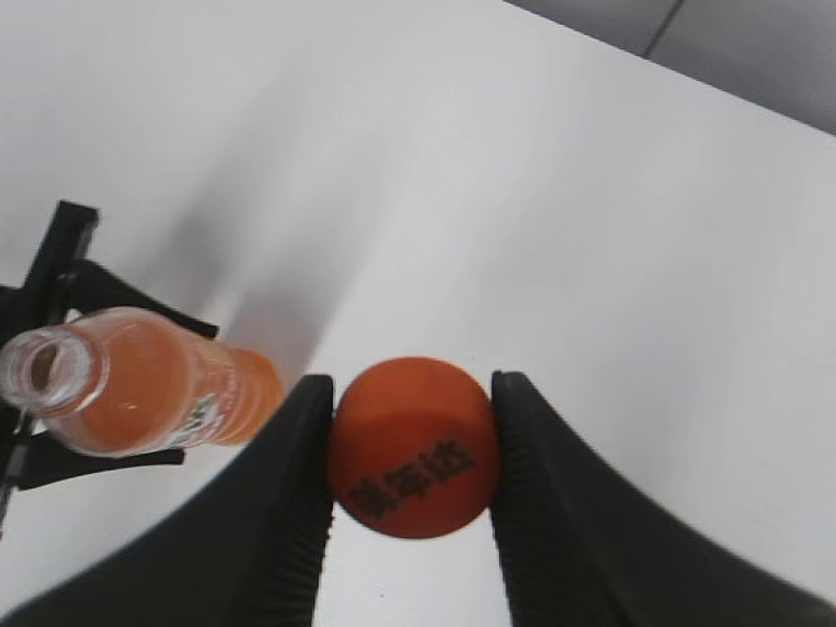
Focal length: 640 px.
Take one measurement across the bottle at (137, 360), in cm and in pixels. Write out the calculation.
Real size ~ 6.2 cm
Endpoints: (132, 308), (147, 451)
Apparent size = sqrt((147 - 132)**2 + (451 - 308)**2) = 144 px
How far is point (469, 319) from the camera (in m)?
0.44
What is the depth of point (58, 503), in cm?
43.5
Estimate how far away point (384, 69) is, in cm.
47.9
